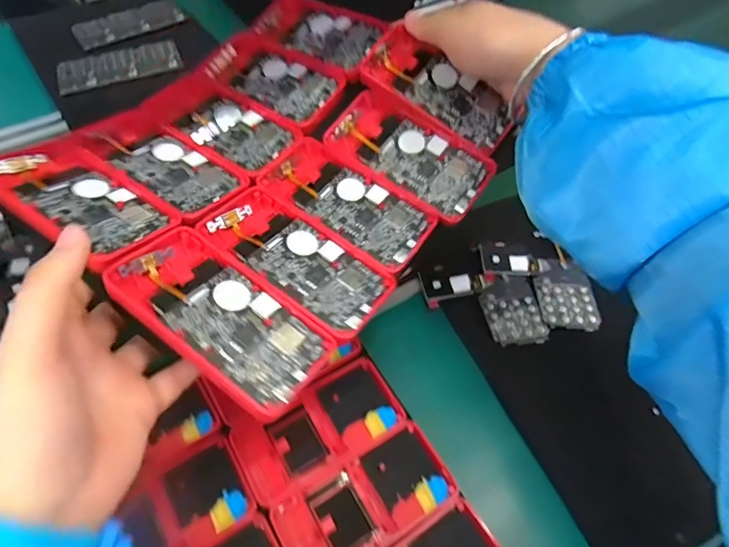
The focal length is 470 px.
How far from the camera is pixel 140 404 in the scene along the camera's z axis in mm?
247

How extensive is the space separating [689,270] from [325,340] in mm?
199

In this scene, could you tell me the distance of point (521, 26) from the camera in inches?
11.79

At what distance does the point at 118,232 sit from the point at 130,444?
12.5 centimetres

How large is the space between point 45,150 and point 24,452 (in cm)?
23.3

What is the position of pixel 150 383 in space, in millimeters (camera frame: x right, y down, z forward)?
(-120, 61, 261)

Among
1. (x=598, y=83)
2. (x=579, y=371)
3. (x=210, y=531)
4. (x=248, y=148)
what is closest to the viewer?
(x=598, y=83)

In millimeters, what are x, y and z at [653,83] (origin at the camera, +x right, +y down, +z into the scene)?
(145, -95, 239)

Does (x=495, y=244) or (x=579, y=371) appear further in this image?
(x=495, y=244)

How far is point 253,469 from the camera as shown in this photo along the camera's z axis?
0.33 metres

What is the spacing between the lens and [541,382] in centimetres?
41.0

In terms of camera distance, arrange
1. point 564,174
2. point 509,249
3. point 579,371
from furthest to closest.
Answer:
1. point 509,249
2. point 579,371
3. point 564,174

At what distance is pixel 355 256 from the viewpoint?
311 mm

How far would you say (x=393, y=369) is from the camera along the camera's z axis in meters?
0.53

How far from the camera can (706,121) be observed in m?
0.23

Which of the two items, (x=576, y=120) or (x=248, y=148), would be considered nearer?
(x=576, y=120)

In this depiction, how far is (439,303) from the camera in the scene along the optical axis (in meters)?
0.45

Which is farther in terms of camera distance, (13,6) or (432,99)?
(13,6)

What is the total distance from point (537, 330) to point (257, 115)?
0.31 metres

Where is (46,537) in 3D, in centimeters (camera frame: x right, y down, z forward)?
(-12.3, 10.2, 18.0)

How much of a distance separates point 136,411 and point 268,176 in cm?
17.7

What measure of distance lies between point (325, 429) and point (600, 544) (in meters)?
0.22

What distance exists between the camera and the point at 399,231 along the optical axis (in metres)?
0.33
